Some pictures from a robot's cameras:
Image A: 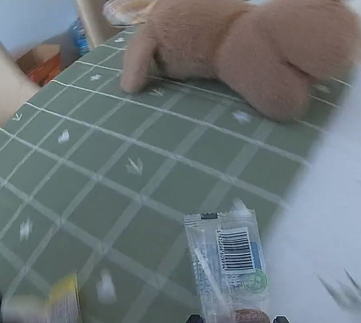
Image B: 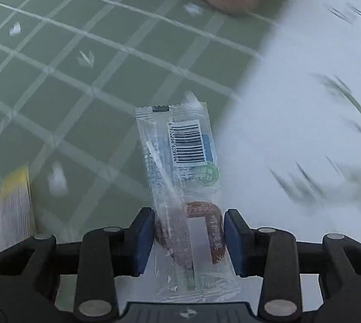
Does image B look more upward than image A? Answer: no
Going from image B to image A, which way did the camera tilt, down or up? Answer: up
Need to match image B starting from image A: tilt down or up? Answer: down
